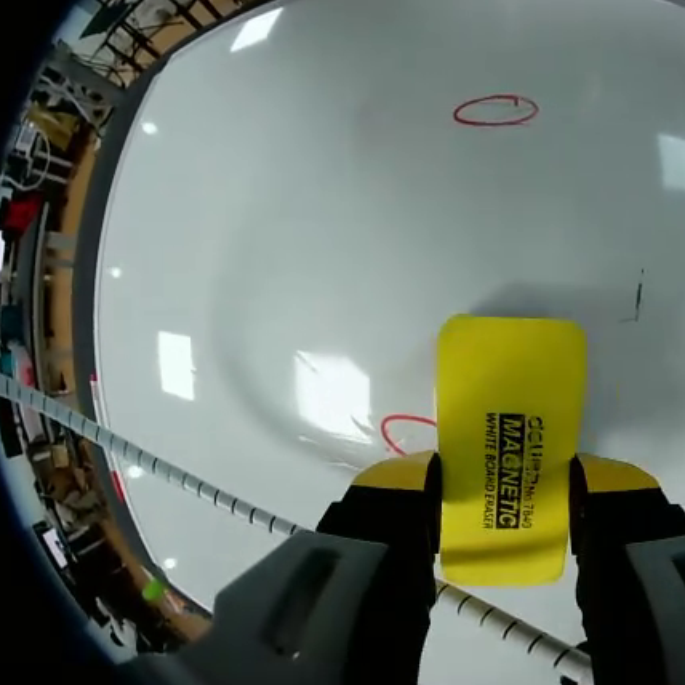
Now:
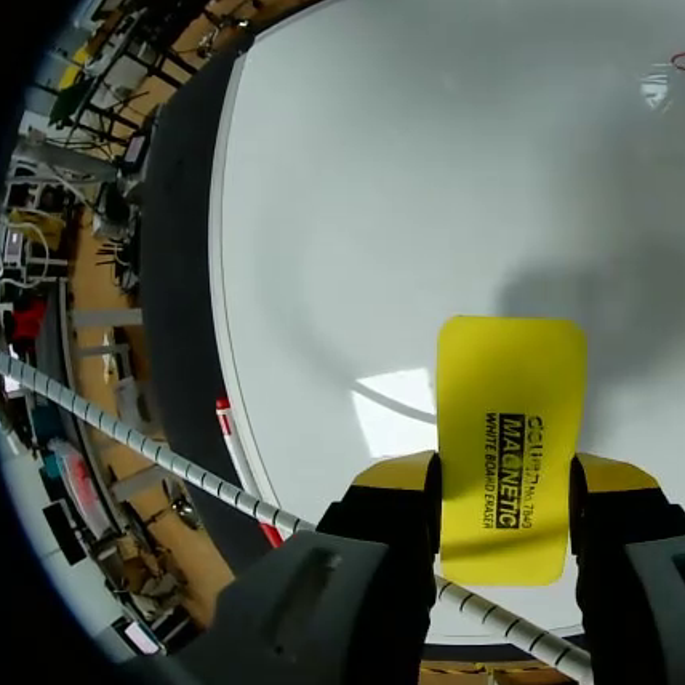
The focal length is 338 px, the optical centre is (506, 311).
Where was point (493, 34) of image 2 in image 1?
[272, 91]
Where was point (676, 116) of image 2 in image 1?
[403, 204]
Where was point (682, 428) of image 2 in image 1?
hidden
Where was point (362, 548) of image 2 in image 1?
on the gripper
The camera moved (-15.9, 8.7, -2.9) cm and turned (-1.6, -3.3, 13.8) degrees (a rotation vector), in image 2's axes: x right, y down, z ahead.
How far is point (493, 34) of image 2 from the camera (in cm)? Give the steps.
Match in image 1: (272, 91)
Lens distortion: too large to triangulate
Estimated depth ≈ 17.4 cm
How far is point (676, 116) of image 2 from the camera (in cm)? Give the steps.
Match in image 1: (403, 204)
Lens distortion: too large to triangulate
Estimated depth ≈ 17.2 cm
